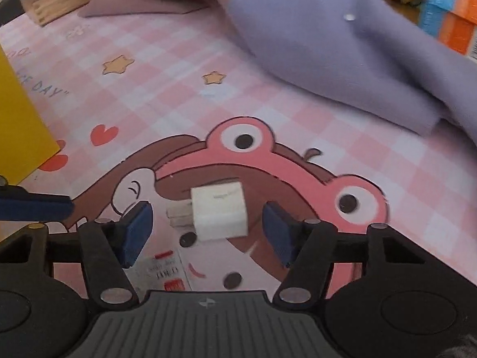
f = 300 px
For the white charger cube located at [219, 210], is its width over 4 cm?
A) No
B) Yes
A
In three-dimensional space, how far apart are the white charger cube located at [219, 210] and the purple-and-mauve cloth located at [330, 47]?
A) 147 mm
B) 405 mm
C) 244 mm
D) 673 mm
A
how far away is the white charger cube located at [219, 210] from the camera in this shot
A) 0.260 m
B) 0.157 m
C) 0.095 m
B
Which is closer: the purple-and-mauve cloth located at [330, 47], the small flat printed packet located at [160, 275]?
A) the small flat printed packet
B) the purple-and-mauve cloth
A
